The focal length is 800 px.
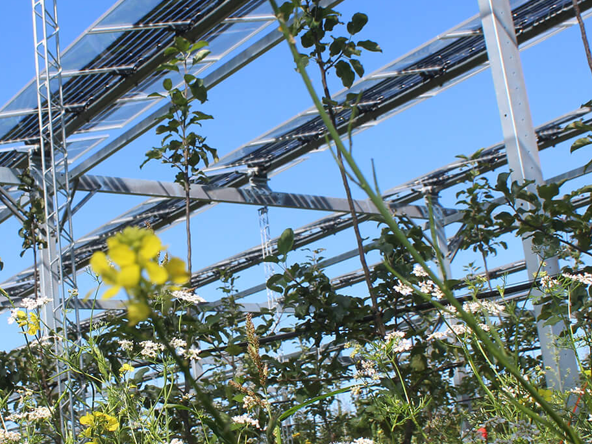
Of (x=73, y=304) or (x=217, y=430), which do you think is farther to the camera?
(x=73, y=304)

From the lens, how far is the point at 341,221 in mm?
14040

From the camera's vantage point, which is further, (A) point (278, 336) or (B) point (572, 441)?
(A) point (278, 336)

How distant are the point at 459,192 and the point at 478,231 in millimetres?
472

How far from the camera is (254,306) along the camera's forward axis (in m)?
17.1

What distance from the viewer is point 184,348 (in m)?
3.04

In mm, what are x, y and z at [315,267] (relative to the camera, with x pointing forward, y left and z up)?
(5262, -112, -293)

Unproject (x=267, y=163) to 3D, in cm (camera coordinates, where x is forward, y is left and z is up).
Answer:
(1156, 43, 84)

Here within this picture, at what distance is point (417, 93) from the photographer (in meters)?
10.0

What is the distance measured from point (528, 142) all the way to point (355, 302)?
1.47 m

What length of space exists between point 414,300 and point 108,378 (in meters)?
2.39

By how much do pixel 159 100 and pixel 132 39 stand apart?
1.43 m

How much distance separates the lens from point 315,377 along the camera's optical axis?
4.87 metres

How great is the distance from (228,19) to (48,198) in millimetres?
3163

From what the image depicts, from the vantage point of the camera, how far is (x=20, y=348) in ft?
15.5

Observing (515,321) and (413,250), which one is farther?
(515,321)

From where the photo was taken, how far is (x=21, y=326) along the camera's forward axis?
7.10 feet

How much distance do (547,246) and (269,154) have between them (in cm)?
760

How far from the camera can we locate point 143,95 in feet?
28.1

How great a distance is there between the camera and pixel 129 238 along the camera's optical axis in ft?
1.76

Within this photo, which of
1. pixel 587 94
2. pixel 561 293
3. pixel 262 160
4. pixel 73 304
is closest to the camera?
pixel 561 293

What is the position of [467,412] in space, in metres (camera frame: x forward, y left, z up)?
(3.73, -0.75, -0.85)

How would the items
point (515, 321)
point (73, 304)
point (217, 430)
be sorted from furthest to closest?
1. point (73, 304)
2. point (515, 321)
3. point (217, 430)
